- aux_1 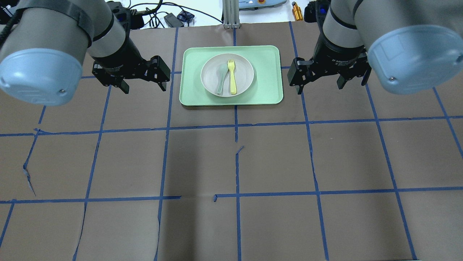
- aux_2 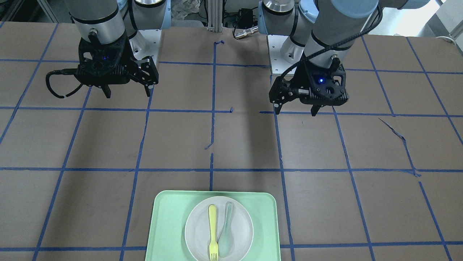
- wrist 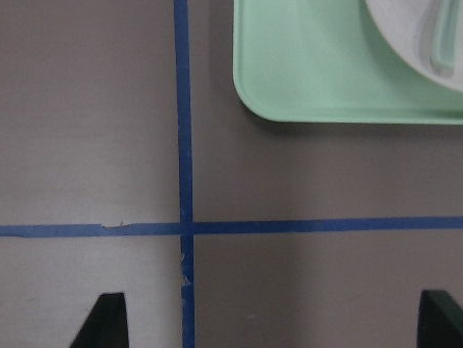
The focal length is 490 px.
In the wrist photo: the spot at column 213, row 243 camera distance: 15 in
